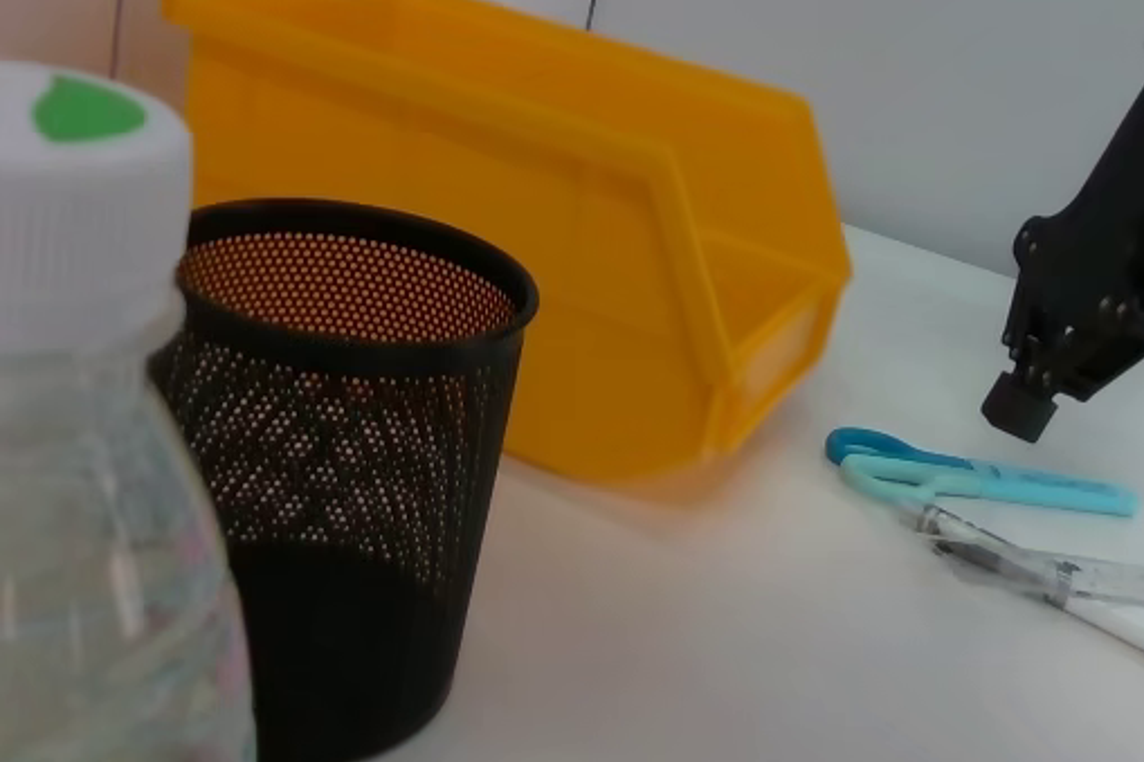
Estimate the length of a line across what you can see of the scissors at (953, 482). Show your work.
True span ≈ 10.2 cm
Edge pixels: (825, 454), (1084, 512)
Apparent span = √((1084 − 825)² + (512 − 454)²) = 265 px
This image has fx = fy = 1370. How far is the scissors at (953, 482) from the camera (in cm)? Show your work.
Depth = focal length × true span ÷ apparent span = 1370 × 10.2 ÷ 265 = 52.7 cm
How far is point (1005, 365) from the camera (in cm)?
65.0
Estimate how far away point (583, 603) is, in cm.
38.7
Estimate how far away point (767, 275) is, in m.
0.525
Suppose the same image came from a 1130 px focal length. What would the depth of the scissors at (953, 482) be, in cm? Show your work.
Depth = focal length × true span ÷ apparent span = 1130 × 10.2 ÷ 265 = 43.5 cm
